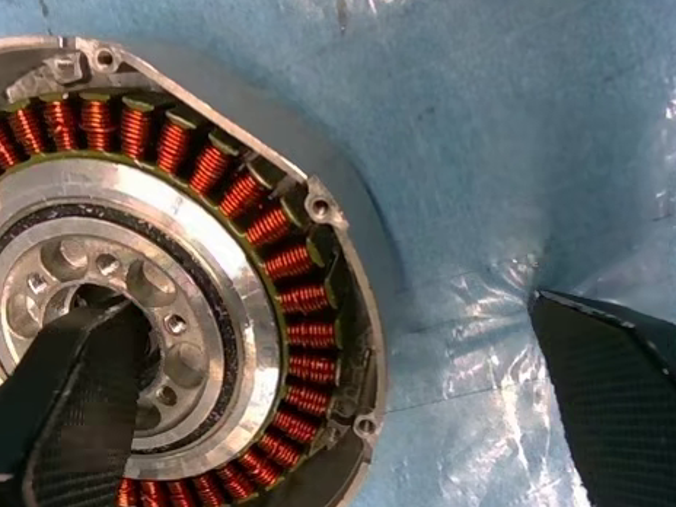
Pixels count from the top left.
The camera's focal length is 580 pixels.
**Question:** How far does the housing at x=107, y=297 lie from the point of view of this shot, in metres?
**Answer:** about 0.091 metres

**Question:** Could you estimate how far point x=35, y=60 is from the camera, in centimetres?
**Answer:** about 8.3 centimetres

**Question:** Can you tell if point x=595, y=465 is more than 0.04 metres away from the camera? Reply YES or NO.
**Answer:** YES

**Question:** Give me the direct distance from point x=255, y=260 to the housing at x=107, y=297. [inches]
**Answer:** about 1.0 inches

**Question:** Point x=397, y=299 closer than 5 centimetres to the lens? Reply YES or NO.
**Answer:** NO

